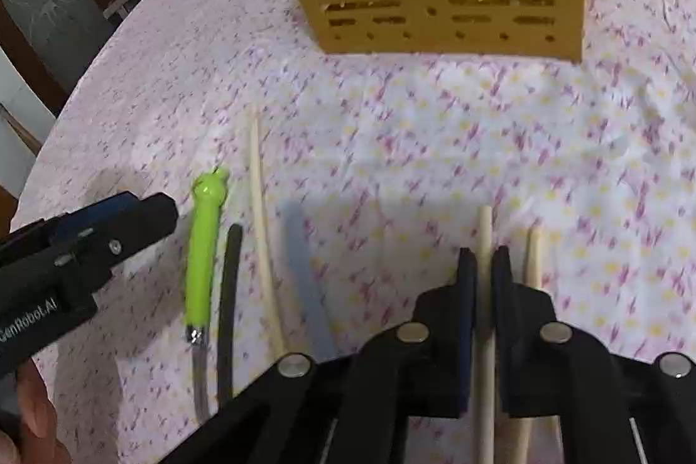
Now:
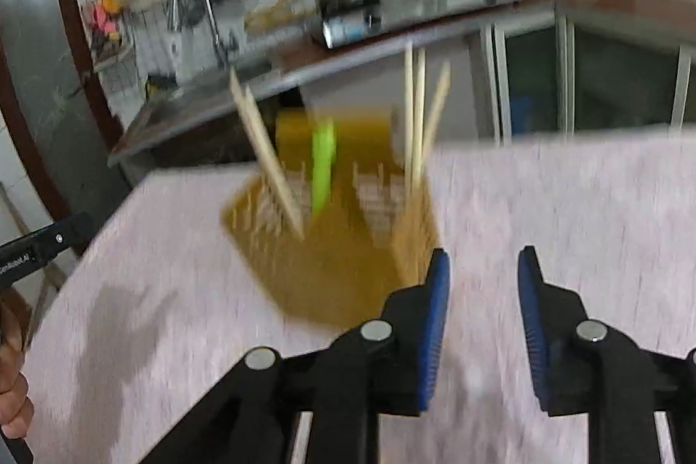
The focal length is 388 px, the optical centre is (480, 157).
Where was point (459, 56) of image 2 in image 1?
out of view
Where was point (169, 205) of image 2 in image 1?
[168, 3]
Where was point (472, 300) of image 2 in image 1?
[621, 0]
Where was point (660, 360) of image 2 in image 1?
on the gripper
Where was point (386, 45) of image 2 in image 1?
out of view
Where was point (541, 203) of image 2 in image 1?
out of view
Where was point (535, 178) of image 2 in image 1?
out of view
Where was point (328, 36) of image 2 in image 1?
out of view
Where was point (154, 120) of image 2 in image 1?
out of view
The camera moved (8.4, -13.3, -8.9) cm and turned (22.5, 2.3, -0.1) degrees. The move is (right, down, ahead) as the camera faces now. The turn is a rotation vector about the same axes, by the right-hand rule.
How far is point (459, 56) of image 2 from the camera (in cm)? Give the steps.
Match in image 1: out of view, so can't triangulate
Depth ≈ 125.9 cm
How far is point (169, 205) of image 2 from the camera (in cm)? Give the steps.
Match in image 1: (168, 3)
Lens distortion: too large to triangulate
Depth ≈ 47.2 cm
